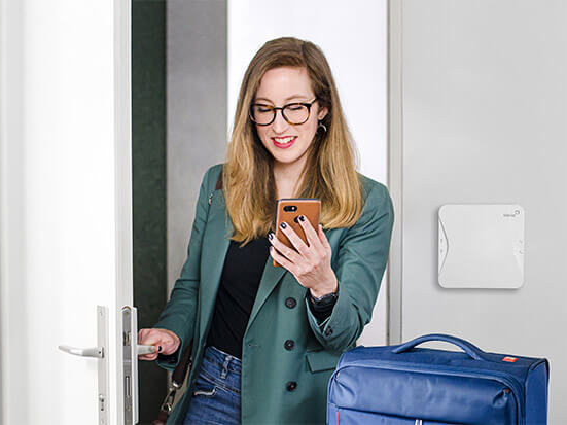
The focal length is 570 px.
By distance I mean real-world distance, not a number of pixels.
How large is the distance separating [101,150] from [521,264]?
1.04m

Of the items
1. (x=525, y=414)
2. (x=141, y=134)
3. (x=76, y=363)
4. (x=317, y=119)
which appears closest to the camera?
(x=525, y=414)

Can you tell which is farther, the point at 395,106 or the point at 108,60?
the point at 395,106

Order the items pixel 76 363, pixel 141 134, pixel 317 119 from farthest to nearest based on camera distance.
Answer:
pixel 141 134
pixel 317 119
pixel 76 363

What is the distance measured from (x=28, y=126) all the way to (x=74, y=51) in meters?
0.26

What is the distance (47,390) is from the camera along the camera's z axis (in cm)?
128

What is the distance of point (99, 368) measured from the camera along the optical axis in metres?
1.09

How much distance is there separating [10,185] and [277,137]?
2.12 ft

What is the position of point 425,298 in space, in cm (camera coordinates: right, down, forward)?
(37, 23, 147)

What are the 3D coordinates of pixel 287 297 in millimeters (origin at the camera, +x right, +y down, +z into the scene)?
(10, 203, 1349)

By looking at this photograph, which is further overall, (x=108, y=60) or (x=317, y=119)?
(x=317, y=119)

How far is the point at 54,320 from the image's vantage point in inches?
49.6

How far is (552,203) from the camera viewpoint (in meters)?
1.44

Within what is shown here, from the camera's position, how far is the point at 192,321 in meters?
1.45

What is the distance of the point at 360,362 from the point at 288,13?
2.87 ft

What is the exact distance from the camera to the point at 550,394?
143 centimetres

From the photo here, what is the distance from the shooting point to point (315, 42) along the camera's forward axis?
143 cm

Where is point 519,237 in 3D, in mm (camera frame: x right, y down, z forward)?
(598, 63, 1433)

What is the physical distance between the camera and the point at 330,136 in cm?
141

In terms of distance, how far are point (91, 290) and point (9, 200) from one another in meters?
0.39

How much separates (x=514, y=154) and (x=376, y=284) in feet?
1.59

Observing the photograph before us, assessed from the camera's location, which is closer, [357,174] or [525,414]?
[525,414]

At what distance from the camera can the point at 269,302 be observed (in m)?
1.36
